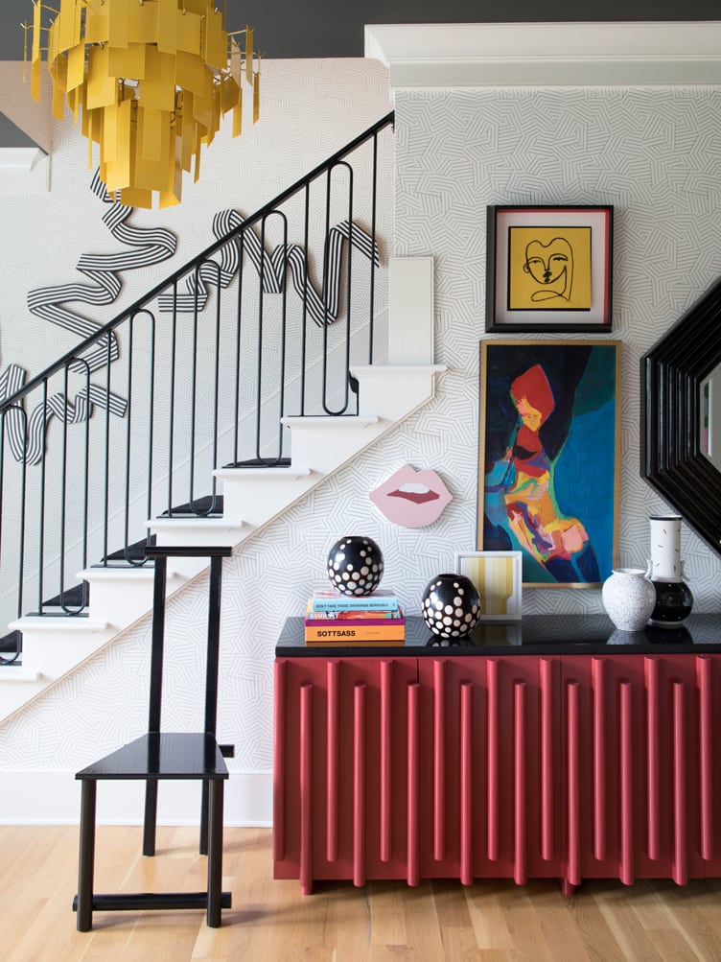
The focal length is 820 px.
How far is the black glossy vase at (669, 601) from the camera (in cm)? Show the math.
Edges: (671, 582), (671, 628)
Real span ≈ 15.7 cm
Apparent span = 628 - 582 = 46 px
Depth = focal length × real span / apparent span = 820 × 15.7 / 46 = 279.9 cm
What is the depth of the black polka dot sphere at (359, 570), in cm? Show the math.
Edges: (356, 535), (356, 597)
Real span ≈ 20.8 cm
Apparent span = 597 - 535 = 62 px
Depth = focal length × real span / apparent span = 820 × 20.8 / 62 = 275.1 cm
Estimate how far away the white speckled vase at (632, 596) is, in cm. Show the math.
Edges: (627, 568), (627, 633)
Real span ≈ 21.8 cm
Apparent span = 633 - 568 = 65 px
Depth = focal length × real span / apparent span = 820 × 21.8 / 65 = 275.0 cm
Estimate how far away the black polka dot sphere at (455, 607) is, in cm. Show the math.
Edges: (451, 573), (451, 640)
Real span ≈ 21.7 cm
Apparent span = 640 - 573 = 67 px
Depth = focal length × real span / apparent span = 820 × 21.7 / 67 = 265.6 cm
